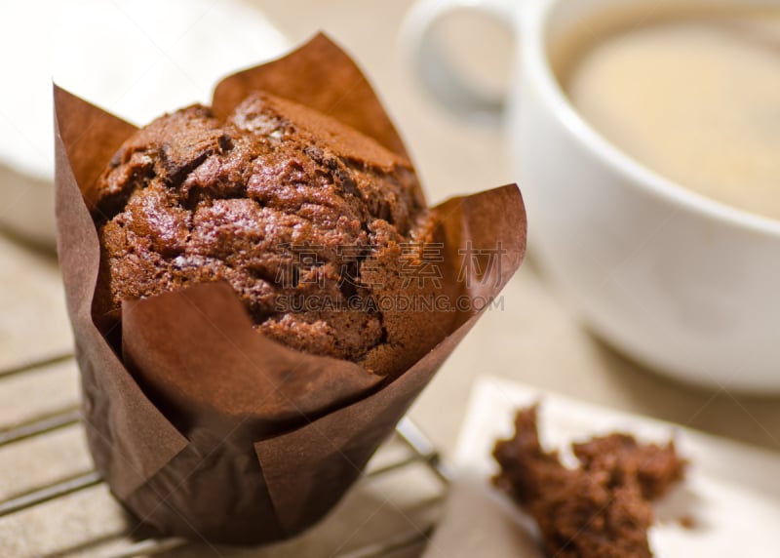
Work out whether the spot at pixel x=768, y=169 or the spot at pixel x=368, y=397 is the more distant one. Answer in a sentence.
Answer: The spot at pixel x=768, y=169 is the more distant one.
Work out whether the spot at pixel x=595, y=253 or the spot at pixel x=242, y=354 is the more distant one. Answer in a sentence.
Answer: The spot at pixel x=595, y=253 is the more distant one.
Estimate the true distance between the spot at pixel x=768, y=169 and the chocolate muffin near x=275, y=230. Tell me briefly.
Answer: Approximately 134 millimetres.
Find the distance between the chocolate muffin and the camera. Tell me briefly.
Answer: Around 253 millimetres.
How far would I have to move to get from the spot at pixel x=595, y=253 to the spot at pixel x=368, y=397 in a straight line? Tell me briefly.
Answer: 98 millimetres or so.
